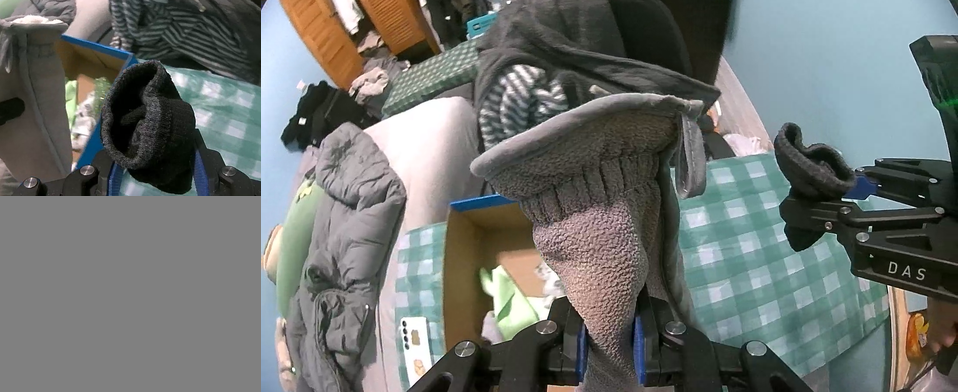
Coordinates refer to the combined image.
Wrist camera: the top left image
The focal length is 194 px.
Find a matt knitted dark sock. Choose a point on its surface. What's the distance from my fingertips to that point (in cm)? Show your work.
Where the fingertips would meet: pixel (158, 139), depth: about 12.9 cm
Matt knitted dark sock: pixel (146, 121), depth: about 8.3 cm
Forward = object depth - fingertip depth = 8.3 - 12.9 = -4.6 cm
Right of the fingertips: about -0.6 cm
Down from the fingertips: about -2.1 cm
Total distance = sqrt(forward^2 + right^2 + down^2) = sqrt((-4.6)^2 + (-0.6)^2 + (-2.1)^2) = 5.1 cm
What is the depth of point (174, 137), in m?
0.087
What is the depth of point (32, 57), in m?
0.123
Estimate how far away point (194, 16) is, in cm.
53.2
